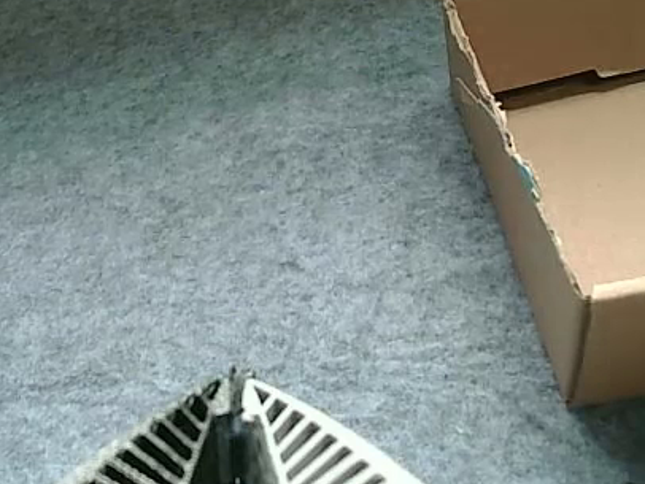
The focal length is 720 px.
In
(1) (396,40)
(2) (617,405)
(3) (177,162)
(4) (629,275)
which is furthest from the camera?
(1) (396,40)

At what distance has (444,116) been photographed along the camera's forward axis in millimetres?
293

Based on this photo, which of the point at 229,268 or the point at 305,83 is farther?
the point at 305,83

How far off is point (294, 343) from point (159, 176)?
112mm

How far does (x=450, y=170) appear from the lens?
0.893ft

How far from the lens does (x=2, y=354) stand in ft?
0.835

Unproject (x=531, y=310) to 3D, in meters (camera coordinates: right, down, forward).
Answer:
(0.064, 0.021, 0.222)

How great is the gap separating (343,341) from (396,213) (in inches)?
2.27

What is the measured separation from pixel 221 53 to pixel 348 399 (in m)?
0.208

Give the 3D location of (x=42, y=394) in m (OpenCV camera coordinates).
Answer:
(-0.097, 0.052, 0.240)

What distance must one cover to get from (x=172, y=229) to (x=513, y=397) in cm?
14.5

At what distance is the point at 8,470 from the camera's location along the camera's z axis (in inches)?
8.74

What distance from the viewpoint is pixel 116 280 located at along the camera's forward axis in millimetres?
269

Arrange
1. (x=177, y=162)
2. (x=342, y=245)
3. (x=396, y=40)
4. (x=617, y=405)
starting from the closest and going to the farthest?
1. (x=617, y=405)
2. (x=342, y=245)
3. (x=177, y=162)
4. (x=396, y=40)

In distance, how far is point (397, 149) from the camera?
286 mm

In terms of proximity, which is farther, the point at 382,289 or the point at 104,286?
the point at 104,286

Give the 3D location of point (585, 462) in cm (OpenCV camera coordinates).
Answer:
(6.9, 5.8, 19.1)

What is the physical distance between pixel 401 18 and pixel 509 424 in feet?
0.695

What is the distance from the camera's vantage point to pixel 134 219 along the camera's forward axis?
289 mm

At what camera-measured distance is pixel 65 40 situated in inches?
15.69

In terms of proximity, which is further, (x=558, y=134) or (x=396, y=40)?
(x=396, y=40)

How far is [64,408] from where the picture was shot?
0.767ft

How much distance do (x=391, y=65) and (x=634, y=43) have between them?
0.316 feet
